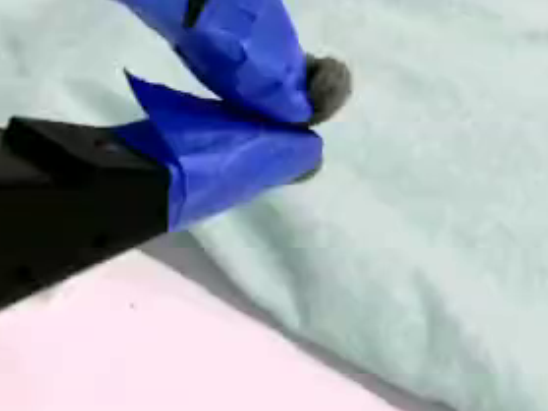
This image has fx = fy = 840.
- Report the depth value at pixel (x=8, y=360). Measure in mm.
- 162 millimetres
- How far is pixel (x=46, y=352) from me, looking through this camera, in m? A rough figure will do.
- 0.16 metres
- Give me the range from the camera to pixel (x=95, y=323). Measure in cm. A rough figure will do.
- 17 centimetres
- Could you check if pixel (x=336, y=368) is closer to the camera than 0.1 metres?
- no
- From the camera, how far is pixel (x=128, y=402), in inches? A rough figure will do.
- 6 inches
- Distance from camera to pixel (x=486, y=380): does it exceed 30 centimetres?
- no
